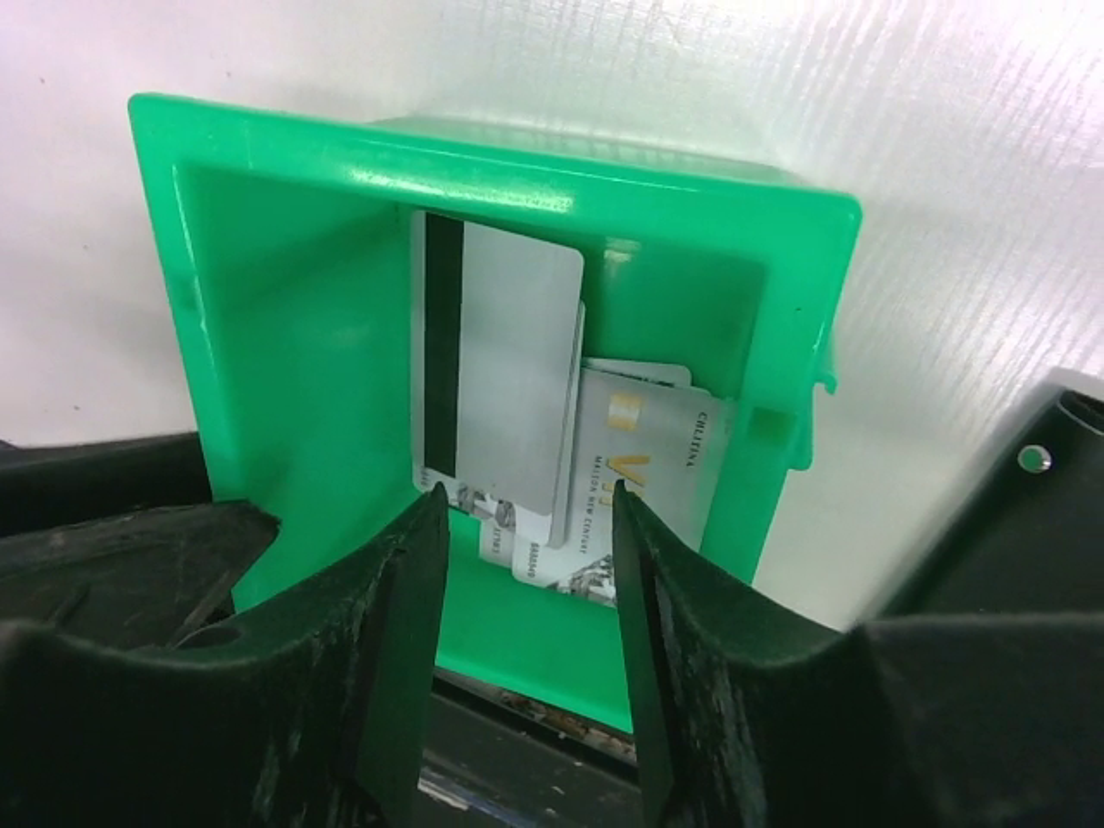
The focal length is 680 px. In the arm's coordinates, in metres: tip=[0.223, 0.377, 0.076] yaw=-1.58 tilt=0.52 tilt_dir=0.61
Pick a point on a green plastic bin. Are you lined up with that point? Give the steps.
Green plastic bin: pixel (301, 288)
Spot straight below the gripper: (590, 413)
Error right in the image ≈ -0.055 m
Error up in the image ≈ 0.043 m
Image right, in the arm's axes = (cos(yaw), sin(yaw)) = (cos(-1.58), sin(-1.58)) = (-0.009, -1.000)
Image up, in the arm's axes = (-sin(yaw), cos(yaw)) = (1.000, -0.009)
Move = error right × image right + error up × image up = -0.055 × (-0.009, -1.000) + 0.043 × (1.000, -0.009) = (0.043, 0.055) m
Goal = tip + move = (0.223, 0.377) + (0.043, 0.055) = (0.266, 0.432) m
Distance to move = √(0.043² + 0.055²) = 0.070 m
Lined up (within 0.02 m)? 0.070 ≥ 0.02, so no
